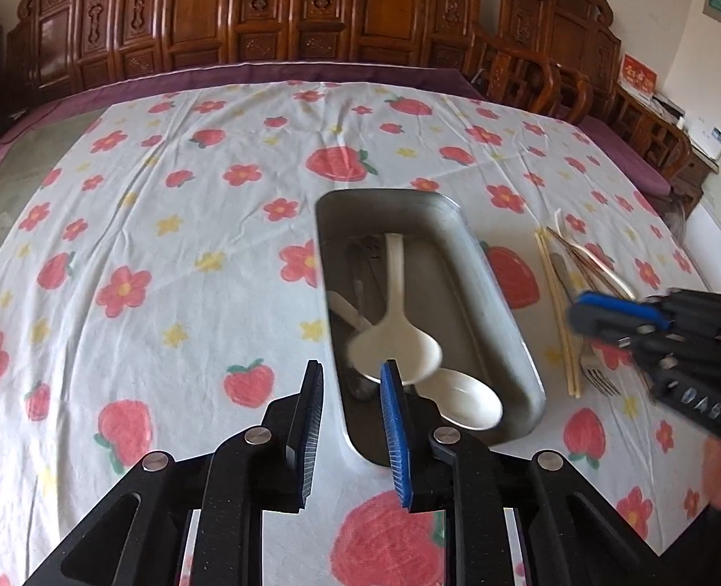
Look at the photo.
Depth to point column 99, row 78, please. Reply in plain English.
The distance between the lens and point column 99, row 78 is 847 mm.
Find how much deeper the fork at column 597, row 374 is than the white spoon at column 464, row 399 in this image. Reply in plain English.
Compared with the white spoon at column 464, row 399, the fork at column 597, row 374 is farther from the lens by 57 mm.
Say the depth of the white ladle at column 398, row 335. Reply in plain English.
Along the camera's viewing axis, the white ladle at column 398, row 335 is 218 mm out.
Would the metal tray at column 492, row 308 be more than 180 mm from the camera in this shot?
yes
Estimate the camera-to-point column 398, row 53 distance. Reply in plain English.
Along the camera's viewing axis, point column 398, row 53 is 1018 mm out.
